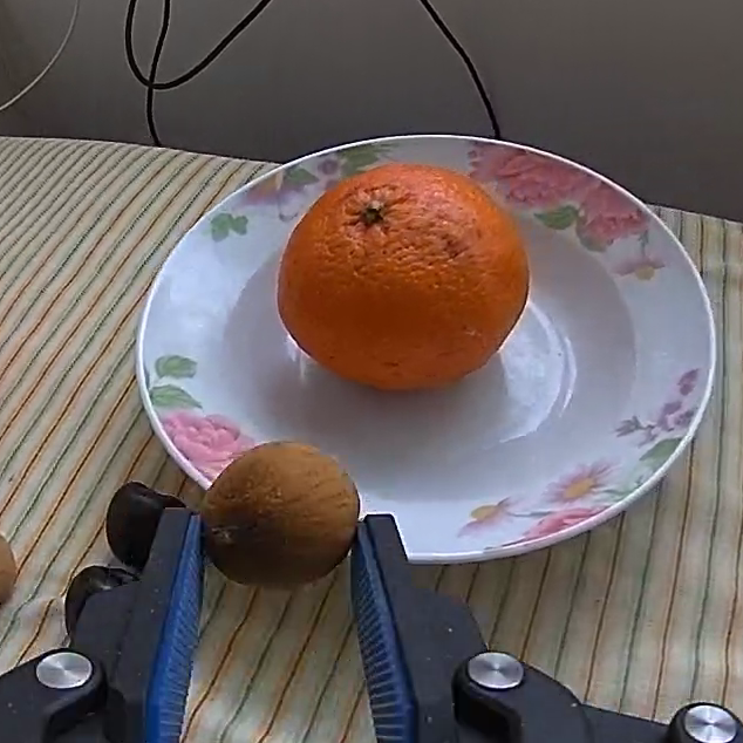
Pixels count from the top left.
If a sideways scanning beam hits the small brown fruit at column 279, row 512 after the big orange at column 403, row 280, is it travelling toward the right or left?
left
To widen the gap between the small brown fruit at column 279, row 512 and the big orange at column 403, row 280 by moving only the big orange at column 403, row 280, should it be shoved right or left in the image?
right
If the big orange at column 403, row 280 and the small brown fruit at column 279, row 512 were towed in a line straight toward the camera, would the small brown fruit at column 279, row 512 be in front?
yes
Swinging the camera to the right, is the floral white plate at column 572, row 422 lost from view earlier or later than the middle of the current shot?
later
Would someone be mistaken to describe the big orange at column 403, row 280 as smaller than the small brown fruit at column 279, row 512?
yes
